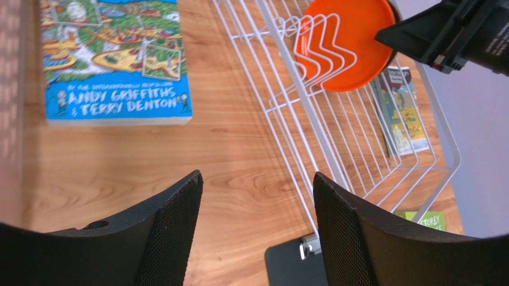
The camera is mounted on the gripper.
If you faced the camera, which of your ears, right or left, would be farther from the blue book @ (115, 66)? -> Left
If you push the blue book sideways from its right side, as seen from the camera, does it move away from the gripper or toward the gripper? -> Away from the gripper
